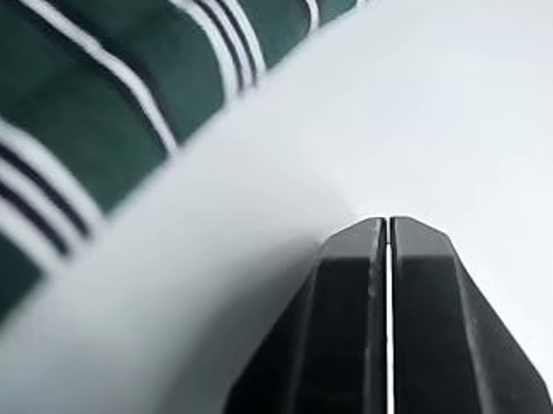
Operator: Depth estimate for the spot at column 95, row 316, please. Answer in centimetres.
Robot: 8.3 cm
Operator: Camera-to-spot at column 31, row 284 range, in centimetres?
Robot: 8.4 cm
Operator: distance from camera to the spot at column 129, row 141, in centimetres?
Robot: 8.9 cm
Operator: Report the depth value at the spot at column 150, row 2. Answer in centimetres.
Robot: 9.5 cm
